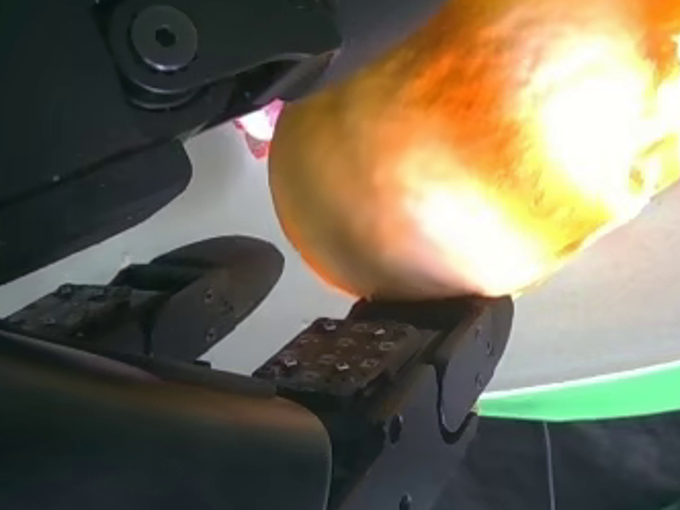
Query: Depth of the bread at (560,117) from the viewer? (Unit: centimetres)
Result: Approximately 11.0 cm.
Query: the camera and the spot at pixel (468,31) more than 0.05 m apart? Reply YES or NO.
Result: YES.
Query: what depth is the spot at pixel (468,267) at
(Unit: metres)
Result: Approximately 0.124 m.
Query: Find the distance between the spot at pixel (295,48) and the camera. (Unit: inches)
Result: Approximately 3.3 in.
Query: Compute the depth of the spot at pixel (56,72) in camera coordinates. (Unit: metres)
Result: Approximately 0.074 m.
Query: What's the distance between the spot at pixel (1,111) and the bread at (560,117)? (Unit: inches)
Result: Approximately 2.9 in.
